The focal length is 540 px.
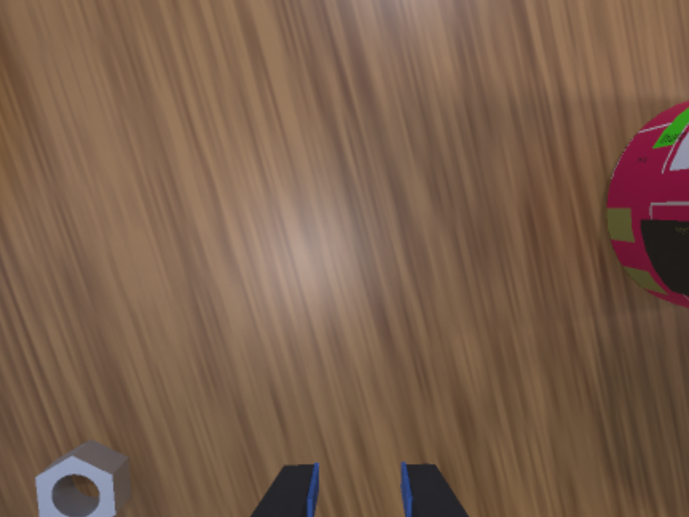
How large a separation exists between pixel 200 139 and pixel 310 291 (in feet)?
0.210

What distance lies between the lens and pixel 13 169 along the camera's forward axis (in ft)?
0.633

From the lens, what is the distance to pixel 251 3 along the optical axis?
0.609 feet

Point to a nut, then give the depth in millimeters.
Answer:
(70,500), 197 millimeters

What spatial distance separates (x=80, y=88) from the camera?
0.622 feet

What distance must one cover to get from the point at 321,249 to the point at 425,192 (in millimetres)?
42

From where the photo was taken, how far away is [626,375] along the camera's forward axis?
7.65 inches

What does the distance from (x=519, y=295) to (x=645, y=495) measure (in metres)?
0.096

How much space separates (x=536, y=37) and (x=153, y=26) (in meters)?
0.129

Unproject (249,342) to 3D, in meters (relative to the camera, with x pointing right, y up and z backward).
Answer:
(-0.034, -0.030, -0.197)

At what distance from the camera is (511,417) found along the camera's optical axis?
19.7 centimetres

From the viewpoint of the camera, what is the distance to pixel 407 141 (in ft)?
0.618

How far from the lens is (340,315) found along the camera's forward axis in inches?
7.67

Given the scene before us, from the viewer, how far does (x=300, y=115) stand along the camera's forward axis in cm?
18.9

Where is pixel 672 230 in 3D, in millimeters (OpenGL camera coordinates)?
(92, 8, -145)
